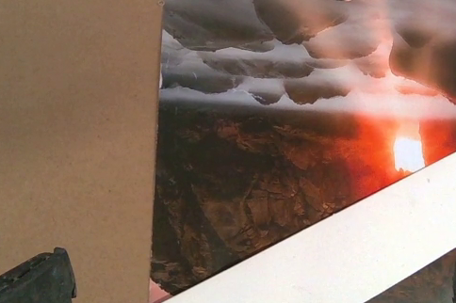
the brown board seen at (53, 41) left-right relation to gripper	left
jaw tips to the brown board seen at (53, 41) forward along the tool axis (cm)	14.5
